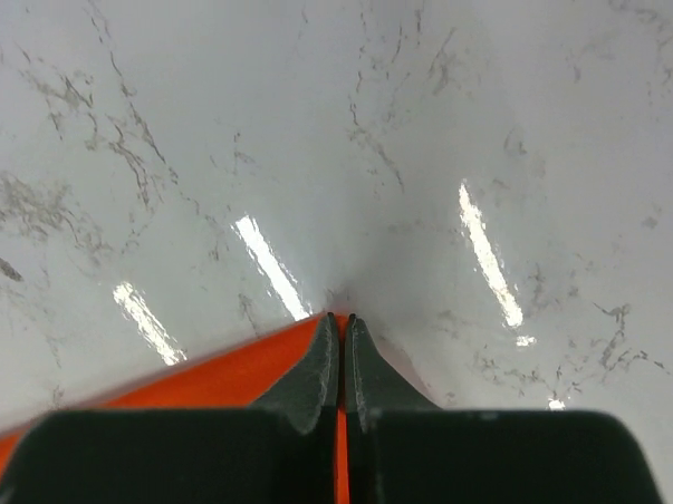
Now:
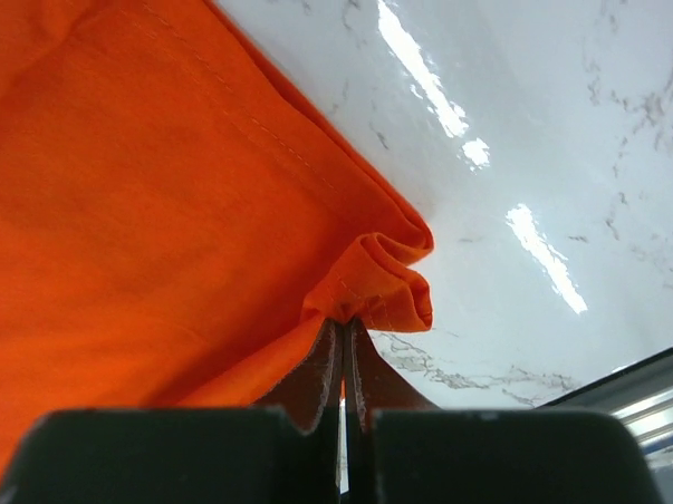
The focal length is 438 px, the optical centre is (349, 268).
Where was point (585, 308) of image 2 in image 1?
out of view
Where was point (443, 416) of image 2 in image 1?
on the gripper
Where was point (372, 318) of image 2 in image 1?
moved
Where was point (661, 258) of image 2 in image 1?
out of view
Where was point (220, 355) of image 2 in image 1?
out of view
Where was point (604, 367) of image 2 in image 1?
out of view
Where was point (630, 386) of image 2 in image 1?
out of view
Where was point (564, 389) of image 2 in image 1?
out of view
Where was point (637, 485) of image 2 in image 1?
on the gripper
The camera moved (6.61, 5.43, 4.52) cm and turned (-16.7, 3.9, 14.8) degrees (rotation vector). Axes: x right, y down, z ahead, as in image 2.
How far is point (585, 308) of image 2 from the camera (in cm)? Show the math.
Match in image 1: out of view, so can't triangulate
Estimated depth ≈ 20.2 cm
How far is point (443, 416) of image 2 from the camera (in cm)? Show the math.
Match in image 1: it moves with the camera, so can't triangulate
Estimated depth ≈ 3.4 cm
